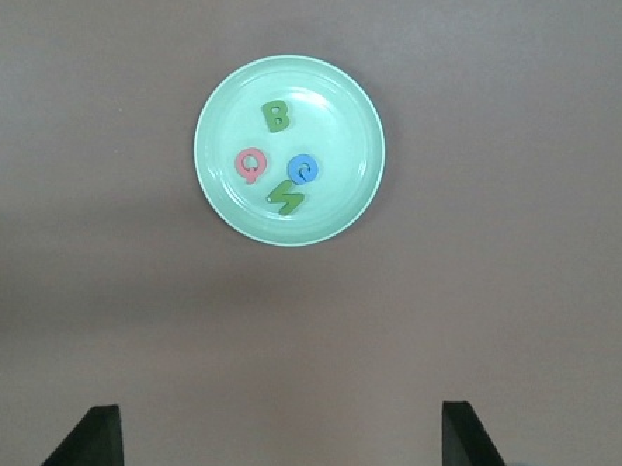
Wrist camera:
Could you estimate how far the mint green plate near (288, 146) is from the camera? Round it. Write numbers in words.
fifty-nine centimetres
